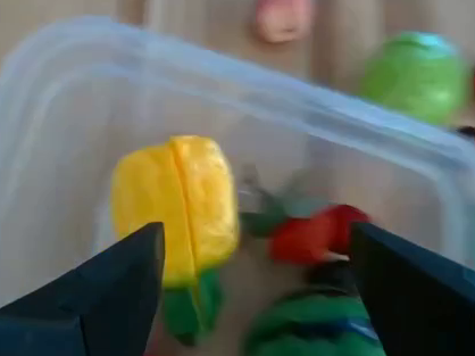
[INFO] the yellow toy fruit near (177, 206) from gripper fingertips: 3.6 cm
